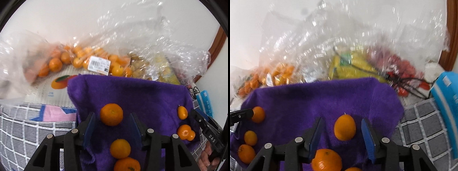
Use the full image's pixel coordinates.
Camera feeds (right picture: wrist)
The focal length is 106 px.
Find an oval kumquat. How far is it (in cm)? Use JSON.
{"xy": [345, 127], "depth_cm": 14.0}
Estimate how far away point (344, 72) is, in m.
0.218
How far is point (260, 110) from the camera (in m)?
0.192
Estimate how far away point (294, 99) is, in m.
0.223
